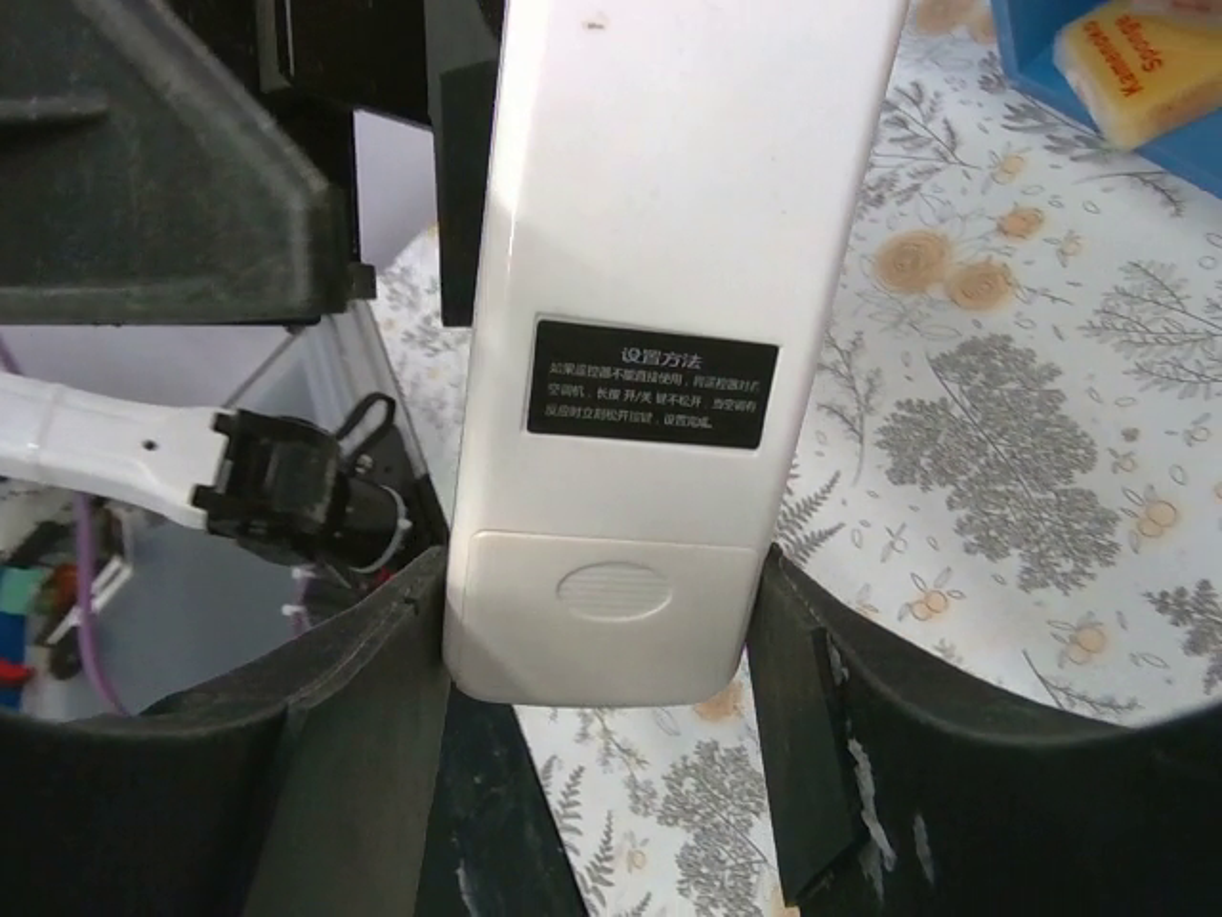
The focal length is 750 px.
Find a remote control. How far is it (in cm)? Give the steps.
Location: (667, 230)
Endpoints: (474, 327), (816, 363)
Span in the image = sqrt((816 - 474)**2 + (363 - 327)**2) = 344 px
True span ~ 5.1 cm
Distance = focal length * true span / span in the image = 750 * 5.1 / 344 = 11.1 cm
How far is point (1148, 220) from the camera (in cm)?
34.8
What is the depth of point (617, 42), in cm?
9.5
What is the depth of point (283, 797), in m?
0.065
